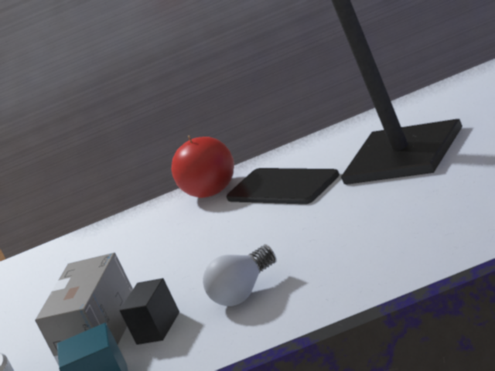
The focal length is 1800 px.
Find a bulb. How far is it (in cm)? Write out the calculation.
Pixel: (236, 275)
Endpoints: (220, 256), (254, 284)
Span in pixels = sqrt((254 - 220)**2 + (284 - 256)**2) = 44 px
True span ~ 5.0 cm
Depth = focal length * true span / span in pixels = 1800 * 5.0 / 44 = 204.5 cm
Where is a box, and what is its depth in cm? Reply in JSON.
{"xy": [85, 301], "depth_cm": 203.3}
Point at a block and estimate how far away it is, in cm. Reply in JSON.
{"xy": [149, 311], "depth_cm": 202.2}
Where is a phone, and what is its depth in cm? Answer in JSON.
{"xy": [283, 185], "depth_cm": 225.5}
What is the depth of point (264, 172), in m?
2.311
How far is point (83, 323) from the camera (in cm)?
202.8
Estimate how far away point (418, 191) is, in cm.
211.6
